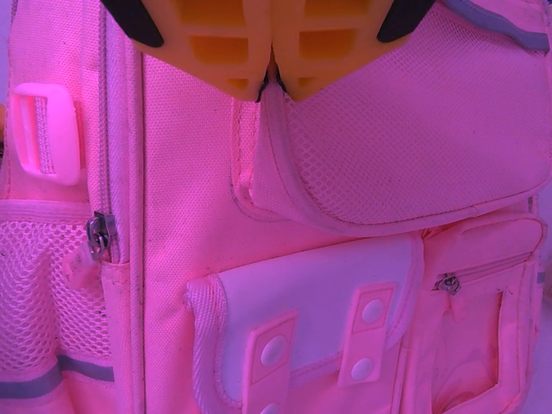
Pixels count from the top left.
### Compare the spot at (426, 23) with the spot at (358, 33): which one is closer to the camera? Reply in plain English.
The spot at (358, 33) is closer.

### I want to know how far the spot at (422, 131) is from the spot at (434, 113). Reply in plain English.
It's about 1 centimeter.

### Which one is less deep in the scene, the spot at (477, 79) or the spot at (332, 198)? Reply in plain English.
That's the spot at (332, 198).

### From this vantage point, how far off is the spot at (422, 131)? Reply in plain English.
Looks like 12 centimeters.

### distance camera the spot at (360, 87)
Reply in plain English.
Close to 10 centimeters.

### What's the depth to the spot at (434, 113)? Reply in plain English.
12 centimeters.

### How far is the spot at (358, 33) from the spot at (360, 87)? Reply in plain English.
About 5 centimeters.

